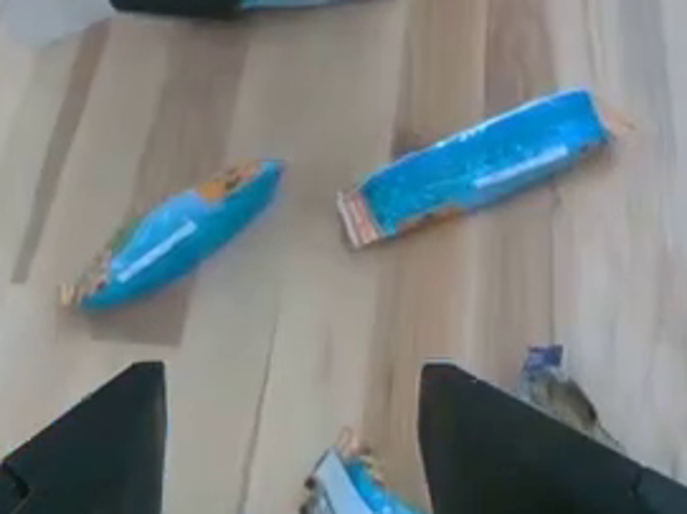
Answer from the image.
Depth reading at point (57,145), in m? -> 0.450 meters
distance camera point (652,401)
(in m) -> 0.355 meters
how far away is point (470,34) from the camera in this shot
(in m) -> 0.464 meters
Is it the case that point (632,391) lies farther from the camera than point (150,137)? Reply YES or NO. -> NO
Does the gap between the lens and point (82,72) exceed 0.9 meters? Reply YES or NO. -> NO
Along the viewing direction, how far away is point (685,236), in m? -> 0.392 meters
